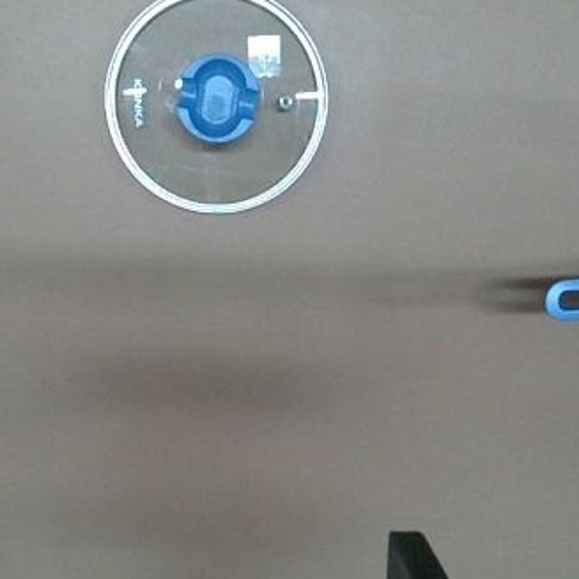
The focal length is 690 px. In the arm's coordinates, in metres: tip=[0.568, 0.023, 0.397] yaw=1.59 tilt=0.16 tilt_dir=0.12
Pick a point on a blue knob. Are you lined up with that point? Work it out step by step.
Blue knob: pixel (216, 107)
Going straight down, the gripper lands at: (210, 239)
Error right in the image ≈ 0.008 m
Error up in the image ≈ 0.104 m
Image right, in the arm's axes = (cos(yaw), sin(yaw)) = (cos(1.59), sin(1.59)) = (-0.019, 1.000)
Image up, in the arm's axes = (-sin(yaw), cos(yaw)) = (-1.000, -0.019)
Move = error right × image right + error up × image up = 0.008 × (-0.019, 1.000) + 0.104 × (-1.000, -0.019) = (-0.104, 0.006) m
New position = tip + move = (0.568, 0.023) + (-0.104, 0.006) = (0.464, 0.029) m
Distance to move = √((-0.104)² + 0.006²) = 0.104 m
Lined up (within 0.02 m)? 0.104 ≥ 0.02, so no
